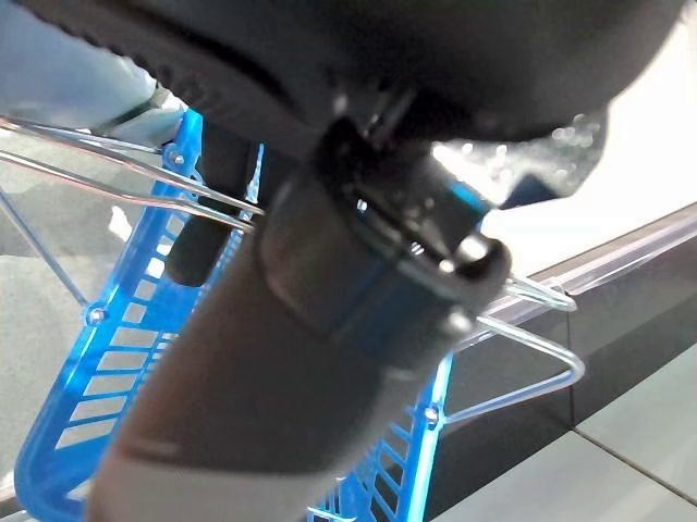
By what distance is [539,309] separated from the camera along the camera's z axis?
0.569 metres

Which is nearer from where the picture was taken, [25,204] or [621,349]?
[25,204]

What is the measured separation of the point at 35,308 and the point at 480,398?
2.162 feet

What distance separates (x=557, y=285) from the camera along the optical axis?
24.29 inches

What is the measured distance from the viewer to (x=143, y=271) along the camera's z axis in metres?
0.245

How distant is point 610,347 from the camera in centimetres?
65.1

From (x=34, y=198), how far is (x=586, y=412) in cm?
96.8

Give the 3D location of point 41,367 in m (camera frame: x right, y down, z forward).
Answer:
(-0.400, 0.119, 0.417)

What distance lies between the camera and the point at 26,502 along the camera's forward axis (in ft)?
0.645

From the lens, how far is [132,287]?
0.786 ft

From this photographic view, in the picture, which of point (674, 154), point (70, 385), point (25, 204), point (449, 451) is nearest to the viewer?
point (70, 385)

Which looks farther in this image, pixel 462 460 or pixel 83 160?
pixel 462 460

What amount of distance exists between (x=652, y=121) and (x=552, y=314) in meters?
0.648

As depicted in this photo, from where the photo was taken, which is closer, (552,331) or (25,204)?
(25,204)

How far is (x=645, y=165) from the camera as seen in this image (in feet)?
2.683

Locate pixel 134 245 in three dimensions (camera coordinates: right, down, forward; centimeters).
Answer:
(-15.7, -2.2, 23.8)

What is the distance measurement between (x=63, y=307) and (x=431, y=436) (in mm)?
474

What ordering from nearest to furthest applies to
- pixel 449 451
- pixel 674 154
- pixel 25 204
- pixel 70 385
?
pixel 70 385, pixel 25 204, pixel 449 451, pixel 674 154

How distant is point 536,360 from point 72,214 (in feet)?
2.441

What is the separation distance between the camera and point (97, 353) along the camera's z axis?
0.747 ft

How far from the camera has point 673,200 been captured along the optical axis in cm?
89.3

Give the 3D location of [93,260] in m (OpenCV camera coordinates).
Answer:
(-0.334, -0.020, 0.423)

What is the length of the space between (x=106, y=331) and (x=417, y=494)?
9.45 inches
